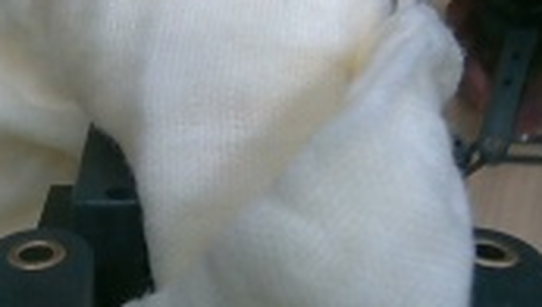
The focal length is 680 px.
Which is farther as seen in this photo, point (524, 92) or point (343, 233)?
point (524, 92)

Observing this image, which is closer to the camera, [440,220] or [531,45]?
[440,220]

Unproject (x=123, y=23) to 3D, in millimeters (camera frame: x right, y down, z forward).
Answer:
(-19, -17, 85)

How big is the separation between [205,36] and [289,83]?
0.01 m

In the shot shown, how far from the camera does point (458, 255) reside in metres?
0.07

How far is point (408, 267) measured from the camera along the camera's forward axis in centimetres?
6.9

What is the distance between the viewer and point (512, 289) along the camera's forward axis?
3.02 inches

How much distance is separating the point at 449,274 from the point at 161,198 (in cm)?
3.3

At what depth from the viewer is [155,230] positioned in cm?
8.1

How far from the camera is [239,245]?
72mm

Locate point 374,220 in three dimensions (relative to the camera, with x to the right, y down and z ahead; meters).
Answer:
(0.010, 0.007, 0.070)

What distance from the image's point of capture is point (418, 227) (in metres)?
0.07

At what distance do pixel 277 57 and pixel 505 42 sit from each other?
0.667 feet

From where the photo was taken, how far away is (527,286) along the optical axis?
7.7cm

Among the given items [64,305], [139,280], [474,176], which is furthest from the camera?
[474,176]

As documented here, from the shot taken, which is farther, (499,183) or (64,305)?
(499,183)

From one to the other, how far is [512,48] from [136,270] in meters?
0.21

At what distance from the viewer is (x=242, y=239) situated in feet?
0.23

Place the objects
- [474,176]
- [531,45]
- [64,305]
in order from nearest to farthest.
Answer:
[64,305] < [531,45] < [474,176]

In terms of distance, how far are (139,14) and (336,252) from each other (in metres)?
0.04

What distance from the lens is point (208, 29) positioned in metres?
0.08

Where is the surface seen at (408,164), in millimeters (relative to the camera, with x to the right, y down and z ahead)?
(14, 1, 72)

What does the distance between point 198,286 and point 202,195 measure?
1.1 centimetres
